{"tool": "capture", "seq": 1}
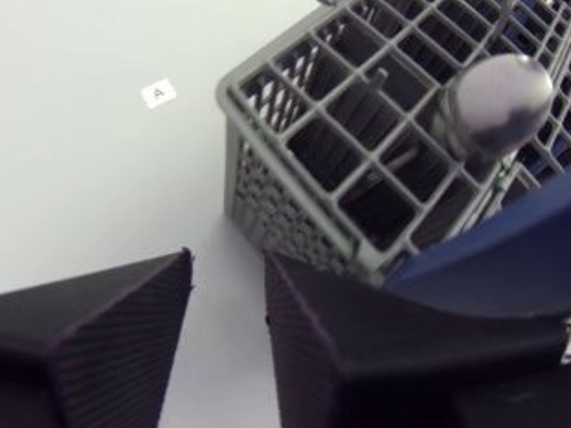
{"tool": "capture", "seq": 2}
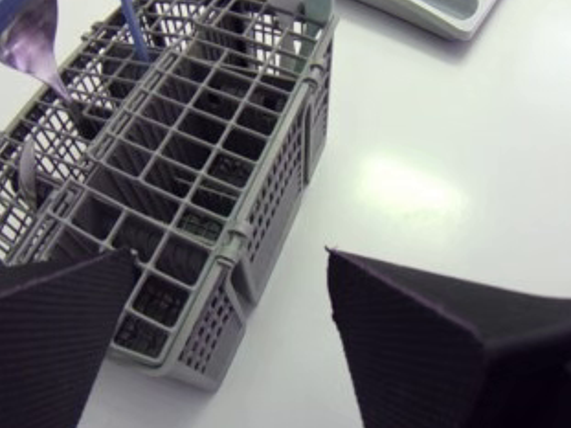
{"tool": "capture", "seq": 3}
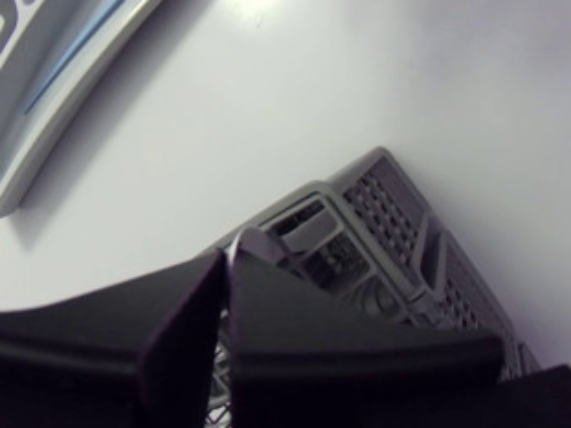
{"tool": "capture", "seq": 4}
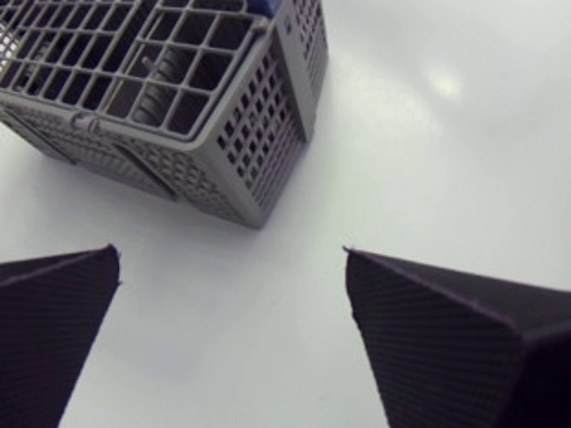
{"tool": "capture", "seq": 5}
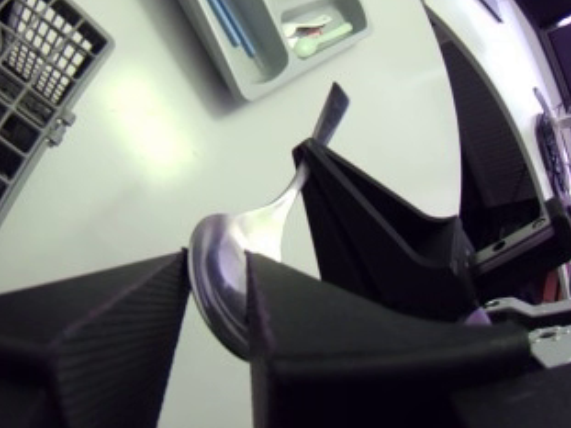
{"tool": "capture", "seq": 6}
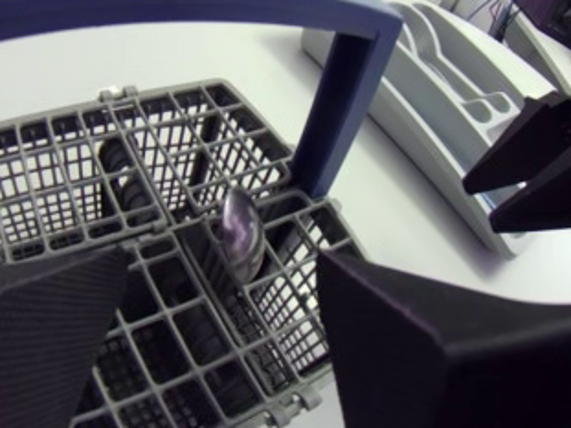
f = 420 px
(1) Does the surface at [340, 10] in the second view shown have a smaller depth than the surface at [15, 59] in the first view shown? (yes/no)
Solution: no
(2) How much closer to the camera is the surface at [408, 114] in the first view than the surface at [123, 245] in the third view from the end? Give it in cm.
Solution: 15.7 cm
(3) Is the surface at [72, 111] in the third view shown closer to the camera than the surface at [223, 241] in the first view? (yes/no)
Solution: no
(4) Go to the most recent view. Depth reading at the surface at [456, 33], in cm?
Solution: 55.8 cm
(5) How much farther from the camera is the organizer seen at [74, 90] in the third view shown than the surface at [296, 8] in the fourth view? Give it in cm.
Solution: 7.6 cm
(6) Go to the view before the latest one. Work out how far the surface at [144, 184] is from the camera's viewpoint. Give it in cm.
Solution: 31.7 cm
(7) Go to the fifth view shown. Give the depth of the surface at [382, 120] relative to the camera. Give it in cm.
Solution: 56.1 cm
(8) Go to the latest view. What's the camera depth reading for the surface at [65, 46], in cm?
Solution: 35.1 cm
